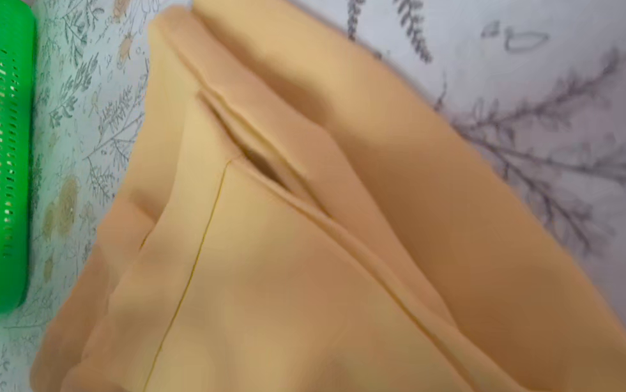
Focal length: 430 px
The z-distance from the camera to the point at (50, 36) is 39.2 cm.
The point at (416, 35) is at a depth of 13.2 cm.
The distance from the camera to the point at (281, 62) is 15.9 cm.
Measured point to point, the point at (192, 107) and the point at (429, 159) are 9.2 cm apart.
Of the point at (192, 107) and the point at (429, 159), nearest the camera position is the point at (429, 159).
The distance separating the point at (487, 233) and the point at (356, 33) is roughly 7.3 cm.
